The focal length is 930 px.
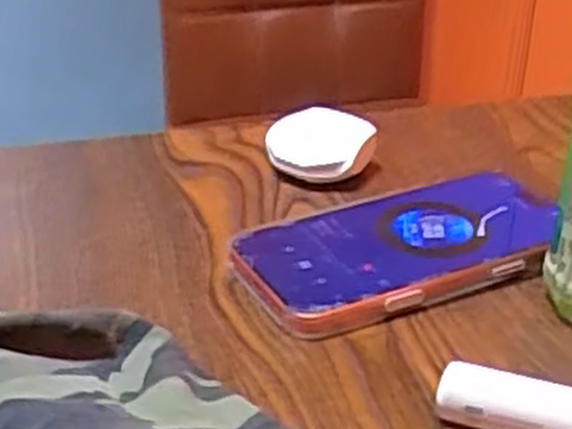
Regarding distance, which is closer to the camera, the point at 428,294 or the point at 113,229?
the point at 428,294

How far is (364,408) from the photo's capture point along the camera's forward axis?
349 mm

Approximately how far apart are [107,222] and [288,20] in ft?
3.306

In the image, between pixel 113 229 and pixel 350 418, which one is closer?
pixel 350 418

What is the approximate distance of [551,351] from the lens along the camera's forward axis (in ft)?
1.284

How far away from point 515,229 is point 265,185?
143 millimetres

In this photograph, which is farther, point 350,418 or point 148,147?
point 148,147

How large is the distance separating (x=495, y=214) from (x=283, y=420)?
0.181m

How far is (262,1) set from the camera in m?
1.408

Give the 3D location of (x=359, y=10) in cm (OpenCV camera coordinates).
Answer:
(11.2, -31.1, 143.3)

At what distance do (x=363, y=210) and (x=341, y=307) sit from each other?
0.279ft

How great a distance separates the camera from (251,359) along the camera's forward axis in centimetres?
37.7

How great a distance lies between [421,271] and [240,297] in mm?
82

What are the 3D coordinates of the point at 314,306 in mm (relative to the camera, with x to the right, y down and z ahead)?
(12, 39, 390)

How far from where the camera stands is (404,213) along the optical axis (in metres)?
0.457

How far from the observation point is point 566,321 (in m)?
0.407

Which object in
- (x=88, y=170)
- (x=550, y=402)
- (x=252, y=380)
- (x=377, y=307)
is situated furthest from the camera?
(x=88, y=170)

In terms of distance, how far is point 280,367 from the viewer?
369 millimetres

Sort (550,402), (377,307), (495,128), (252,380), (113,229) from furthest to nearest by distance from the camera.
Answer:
(495,128), (113,229), (377,307), (252,380), (550,402)

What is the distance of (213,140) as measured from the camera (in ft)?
1.868

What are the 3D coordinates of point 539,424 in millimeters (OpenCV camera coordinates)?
(90, 74, 325)

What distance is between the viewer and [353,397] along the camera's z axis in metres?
0.356

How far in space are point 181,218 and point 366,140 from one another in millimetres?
113
